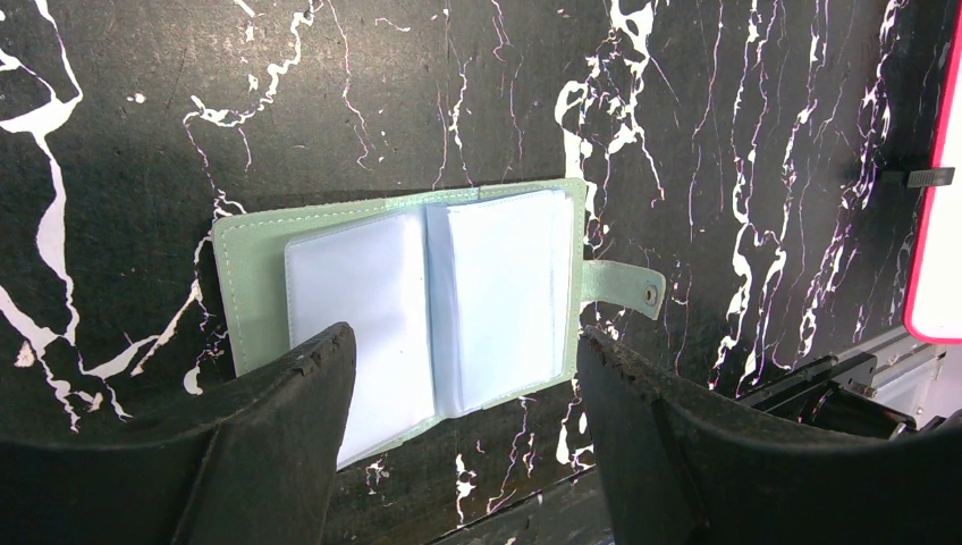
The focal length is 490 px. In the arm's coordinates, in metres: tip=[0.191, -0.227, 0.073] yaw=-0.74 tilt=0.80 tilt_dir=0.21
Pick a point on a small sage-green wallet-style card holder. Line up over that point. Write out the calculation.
Small sage-green wallet-style card holder: pixel (452, 273)
Where the gripper would land: (402, 295)
Offset right in the picture ≈ 0.022 m
Offset up in the picture ≈ 0.007 m
Picture right, in the arm's axes = (cos(yaw), sin(yaw)) = (cos(-0.74), sin(-0.74)) = (0.738, -0.674)
Picture up, in the arm's axes = (-sin(yaw), cos(yaw)) = (0.674, 0.738)
Move = offset right × picture right + offset up × picture up = 0.022 × (0.738, -0.674) + 0.007 × (0.674, 0.738) = (0.021, -0.010) m
New position = tip + move = (0.191, -0.227) + (0.021, -0.010) = (0.212, -0.237) m
Length of the move = √(0.021² + (-0.010)²) = 0.023 m
Already lined up (within 0.02 m)? 0.023 ≥ 0.02, so no
